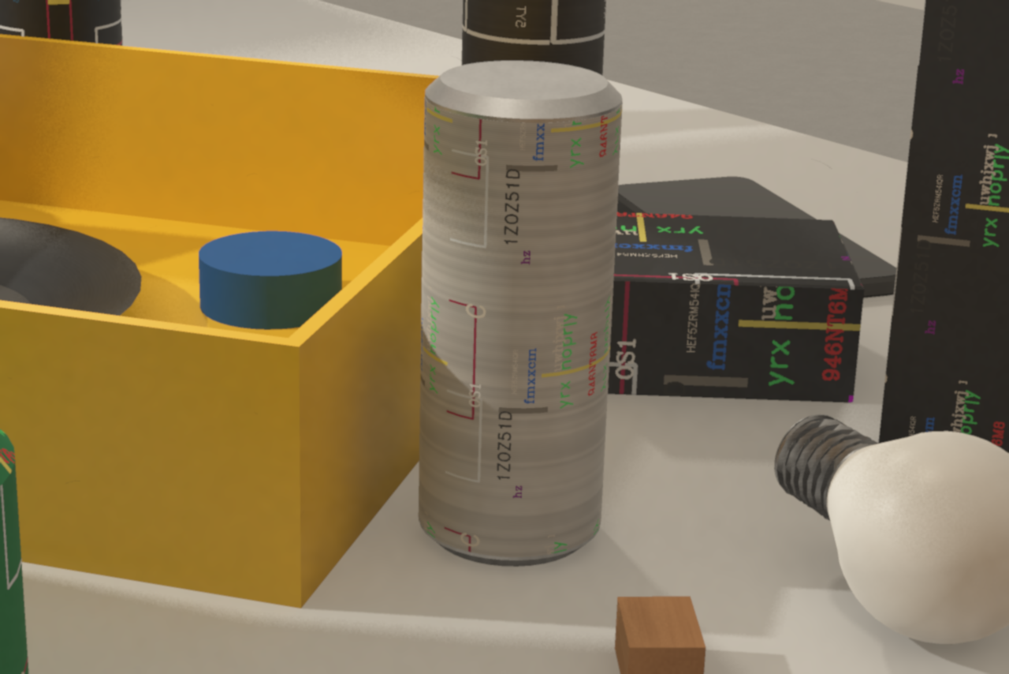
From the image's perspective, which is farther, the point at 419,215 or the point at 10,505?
the point at 419,215

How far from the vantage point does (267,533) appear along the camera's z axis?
1.713 ft

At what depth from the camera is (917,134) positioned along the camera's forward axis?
537 mm

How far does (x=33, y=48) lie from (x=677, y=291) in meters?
0.32

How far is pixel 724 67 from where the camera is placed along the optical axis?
503.9cm

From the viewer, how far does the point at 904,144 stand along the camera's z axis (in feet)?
14.35

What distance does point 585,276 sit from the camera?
526 mm

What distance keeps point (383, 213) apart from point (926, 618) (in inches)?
14.47

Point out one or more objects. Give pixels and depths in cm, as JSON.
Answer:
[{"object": "can", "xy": [516, 308], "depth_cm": 52.2}, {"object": "bulb", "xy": [910, 523], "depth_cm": 49.3}]

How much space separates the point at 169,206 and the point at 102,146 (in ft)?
0.12

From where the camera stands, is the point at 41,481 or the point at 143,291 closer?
the point at 41,481

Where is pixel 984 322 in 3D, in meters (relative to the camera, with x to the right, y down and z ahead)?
(0.134, -0.004, 0.550)

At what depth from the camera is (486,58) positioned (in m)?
0.81

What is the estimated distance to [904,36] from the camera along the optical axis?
5.46 meters

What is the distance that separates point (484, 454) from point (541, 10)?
0.31 metres

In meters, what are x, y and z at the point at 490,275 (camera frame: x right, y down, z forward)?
(-0.004, -0.016, 0.520)

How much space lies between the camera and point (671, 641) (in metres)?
0.49

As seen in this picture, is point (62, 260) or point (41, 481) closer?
point (41, 481)
